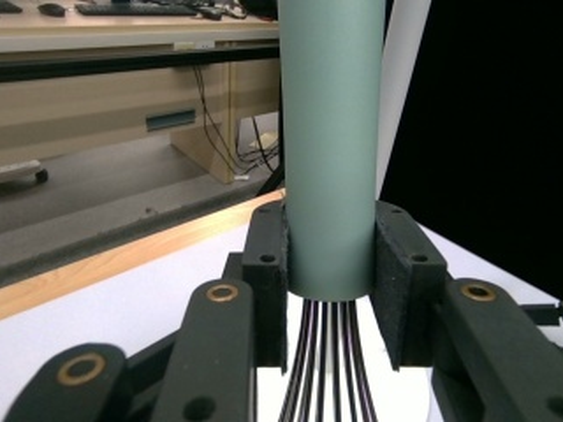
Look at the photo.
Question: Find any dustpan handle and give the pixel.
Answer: I don't see any dustpan handle in this image.

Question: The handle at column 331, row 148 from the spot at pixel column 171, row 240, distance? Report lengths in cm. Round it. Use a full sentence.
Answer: As the crow flies, the handle at column 331, row 148 to the spot at pixel column 171, row 240 is 52 centimetres.

